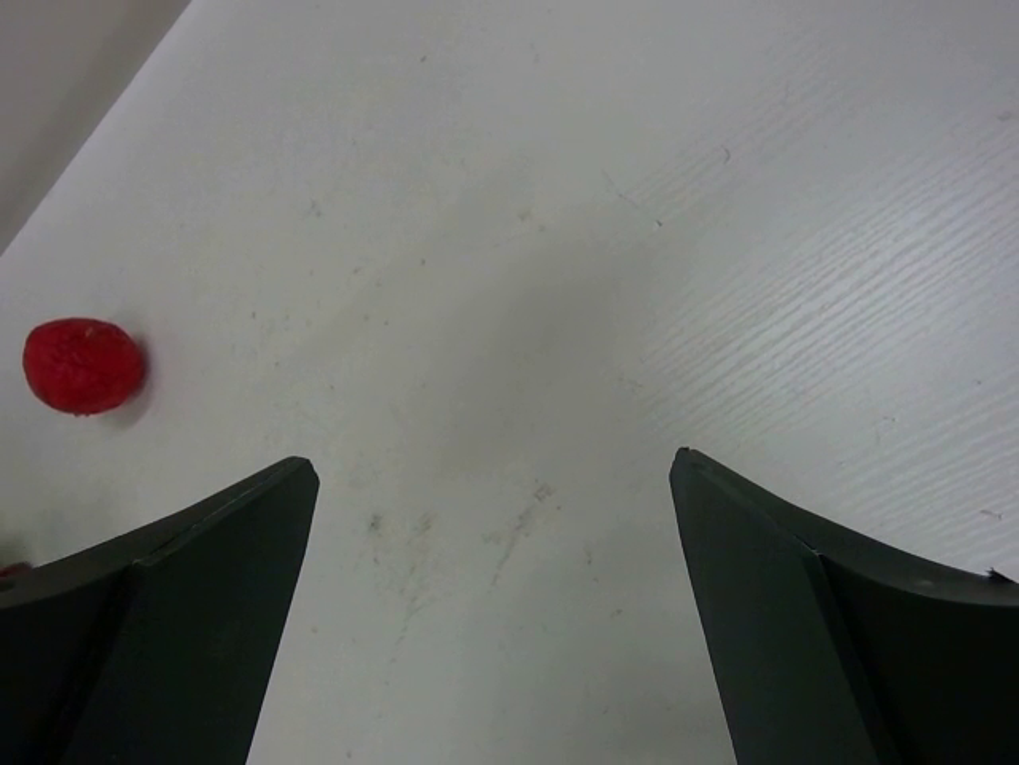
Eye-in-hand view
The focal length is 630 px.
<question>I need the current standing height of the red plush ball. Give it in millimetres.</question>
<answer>It's 63 mm tall.</answer>
